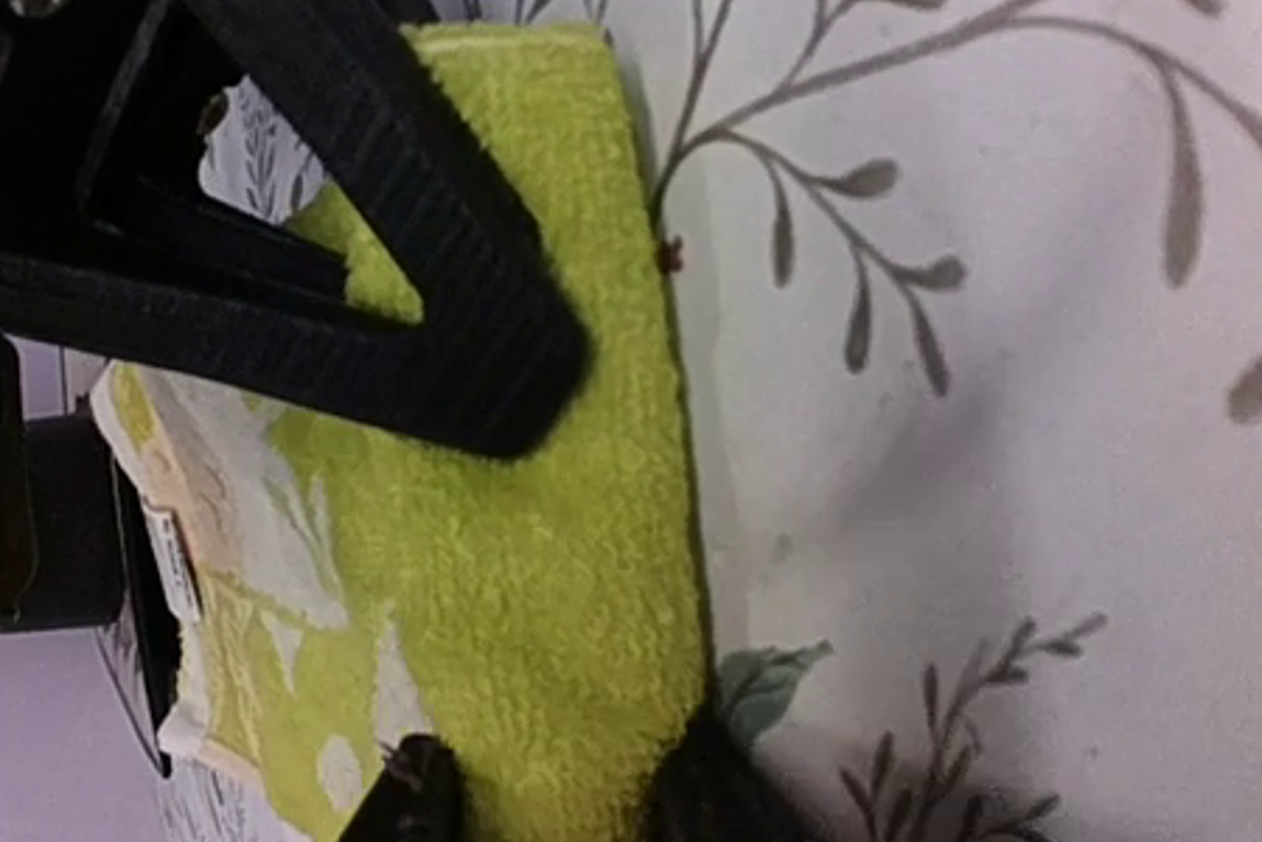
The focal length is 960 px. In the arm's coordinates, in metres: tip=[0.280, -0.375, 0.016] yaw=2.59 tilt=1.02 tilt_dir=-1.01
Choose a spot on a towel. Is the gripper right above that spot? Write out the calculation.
Towel: at (537, 607)
Where the gripper would land: (559, 770)
Offset right in the image ~ 0.003 m
Offset up in the image ~ 0.022 m
Image right, in the arm's axes = (cos(yaw), sin(yaw)) = (cos(2.59), sin(2.59)) = (-0.852, 0.524)
Image up, in the arm's axes = (-sin(yaw), cos(yaw)) = (-0.524, -0.852)
Move = offset right * image right + offset up * image up = 0.003 * (-0.852, 0.524) + 0.022 * (-0.524, -0.852) = (-0.014, -0.017) m
New position = tip + move = (0.280, -0.375) + (-0.014, -0.017) = (0.266, -0.392) m
Length of the move = sqrt((-0.014)**2 + (-0.017)**2) = 0.022 m
Lined up (within 0.02 m)? 0.022 >= 0.02, so no
